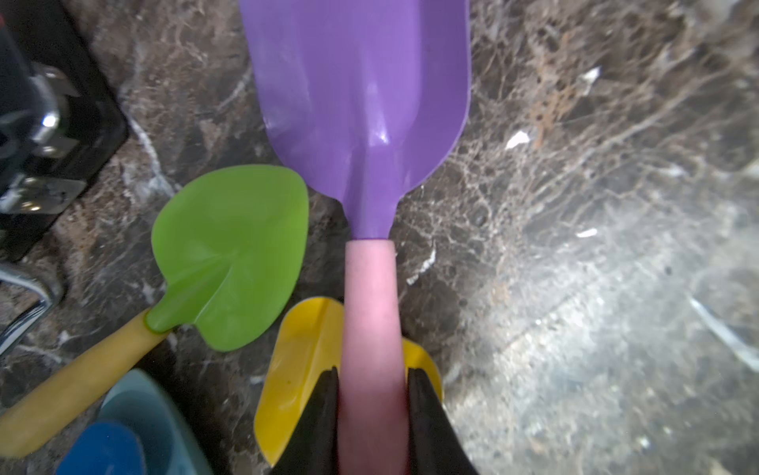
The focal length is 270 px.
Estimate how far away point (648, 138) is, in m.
0.091
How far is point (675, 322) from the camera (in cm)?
9.2
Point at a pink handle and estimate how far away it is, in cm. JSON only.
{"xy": [372, 413], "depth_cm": 7.1}
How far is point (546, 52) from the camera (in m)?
0.097
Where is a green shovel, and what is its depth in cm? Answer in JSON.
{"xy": [230, 230], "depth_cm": 12.4}
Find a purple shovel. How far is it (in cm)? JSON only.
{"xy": [362, 68], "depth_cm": 9.8}
